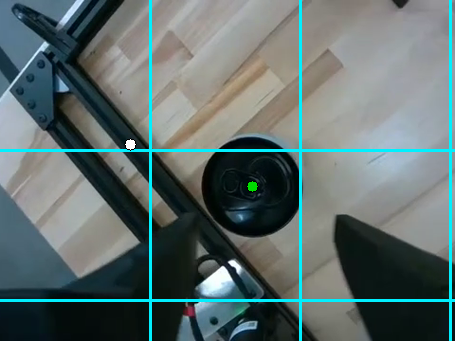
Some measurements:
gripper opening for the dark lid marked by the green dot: 2.1 in.
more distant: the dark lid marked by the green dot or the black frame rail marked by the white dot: The black frame rail.
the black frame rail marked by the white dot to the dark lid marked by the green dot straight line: 8.1 in.
